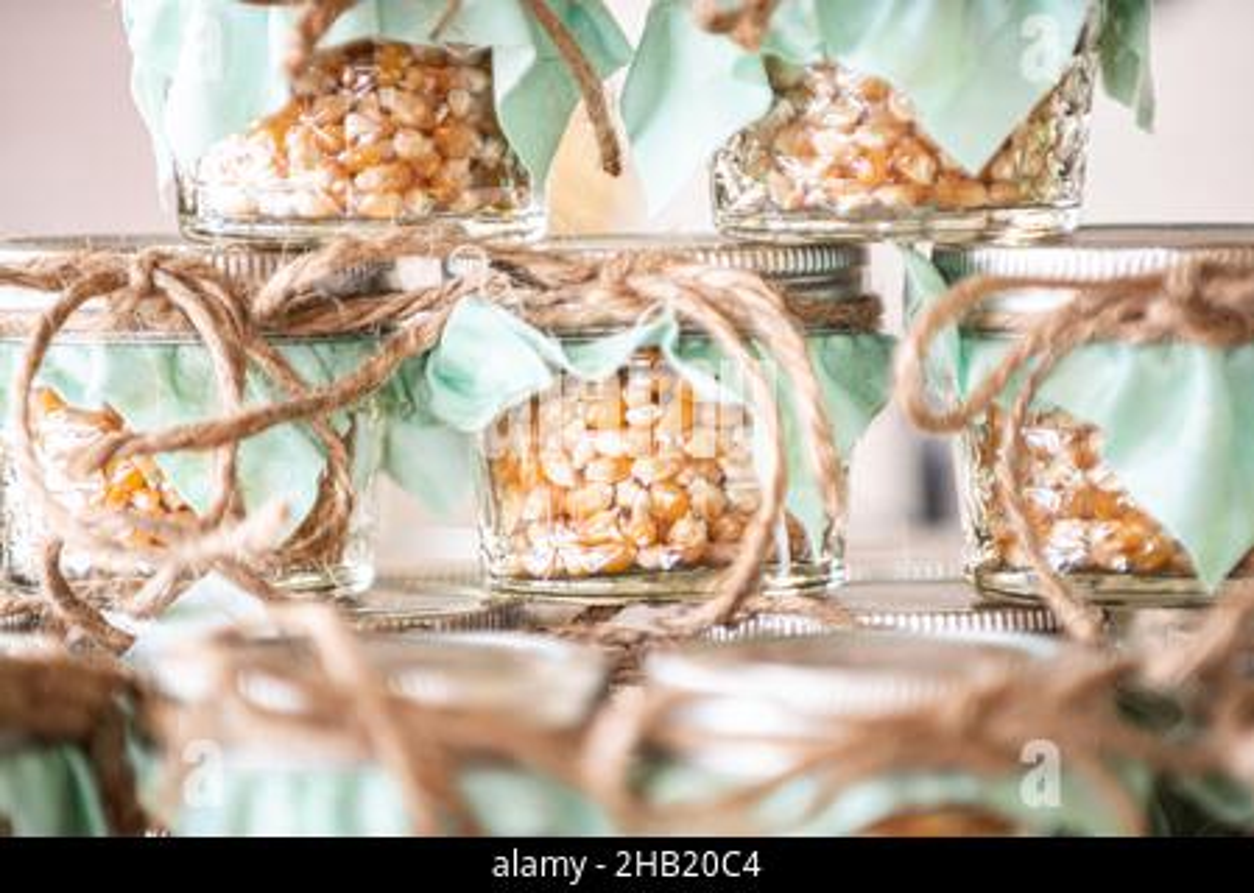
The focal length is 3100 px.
Measured end to end, the pile of corn kernels at pixel (892, 152) is approximately 71 mm.
From the camera's viewpoint, the farther of the glass jar rim at pixel (420, 673) and the pile of corn kernels at pixel (892, 152) is the pile of corn kernels.
In the real world, the longest dimension of the jar with green fabric cover at pixel (836, 743) is about 73 mm.
The camera sees the glass mason jar at pixel (336, 752) at a depth of 470 mm.
The jar with green fabric cover at pixel (836, 743) lies at roughly 462 mm from the camera.
